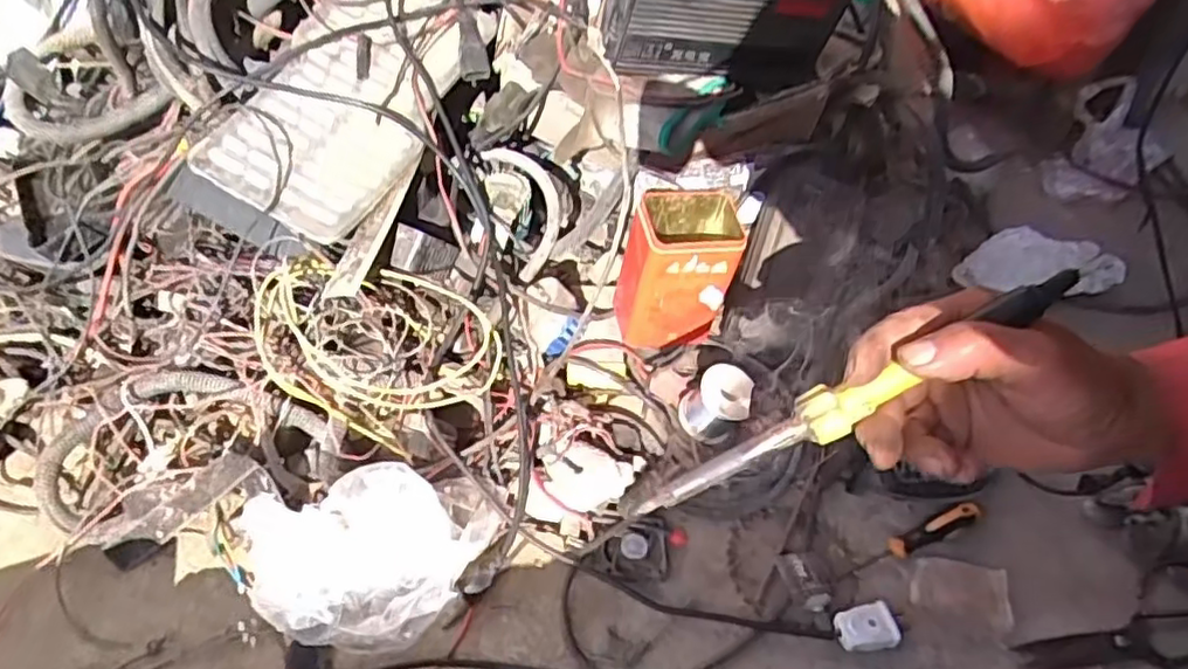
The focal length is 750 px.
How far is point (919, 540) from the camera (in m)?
0.61
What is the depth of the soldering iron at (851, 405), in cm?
38.3
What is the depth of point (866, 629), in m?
0.56
